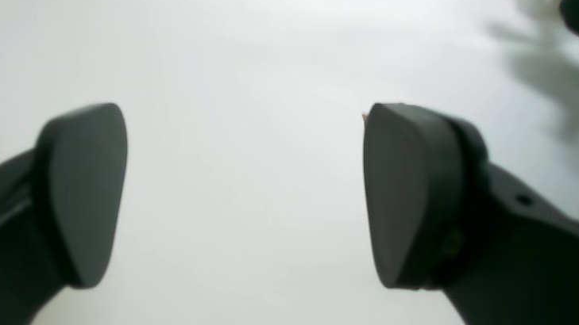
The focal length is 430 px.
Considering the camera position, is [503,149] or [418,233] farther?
[503,149]

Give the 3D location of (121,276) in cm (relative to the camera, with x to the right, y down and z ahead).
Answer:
(-8.4, 5.7, 21.0)

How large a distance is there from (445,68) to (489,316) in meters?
0.204

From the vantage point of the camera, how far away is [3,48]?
0.287 m

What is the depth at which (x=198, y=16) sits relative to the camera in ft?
0.945

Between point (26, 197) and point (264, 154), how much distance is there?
0.553 ft

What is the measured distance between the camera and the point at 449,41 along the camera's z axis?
0.266 meters

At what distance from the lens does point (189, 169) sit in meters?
0.236

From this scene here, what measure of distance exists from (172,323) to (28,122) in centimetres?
15.8

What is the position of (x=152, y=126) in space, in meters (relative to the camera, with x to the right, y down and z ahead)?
(-0.082, -0.021, 0.250)

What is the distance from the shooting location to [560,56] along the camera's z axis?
0.255 m

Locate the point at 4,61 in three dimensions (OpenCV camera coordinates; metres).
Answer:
(-0.196, -0.070, 0.281)

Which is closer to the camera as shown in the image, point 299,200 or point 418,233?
point 418,233

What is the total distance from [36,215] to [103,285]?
0.153 m

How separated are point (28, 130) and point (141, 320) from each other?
14.1 centimetres

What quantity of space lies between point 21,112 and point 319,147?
0.188m

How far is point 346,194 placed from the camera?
0.225 m

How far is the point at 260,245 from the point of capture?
21.5cm

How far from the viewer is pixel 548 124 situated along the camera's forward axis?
236 mm

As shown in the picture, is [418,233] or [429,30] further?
[429,30]

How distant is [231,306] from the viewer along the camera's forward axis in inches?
7.97
